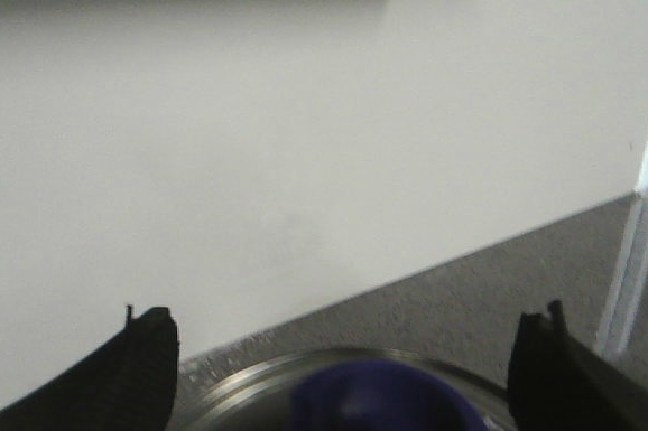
> What is the Euclidean distance from the gripper fingertips to the navy lid knob at (376, 423)? A rough figure will do.
approx. 2 in
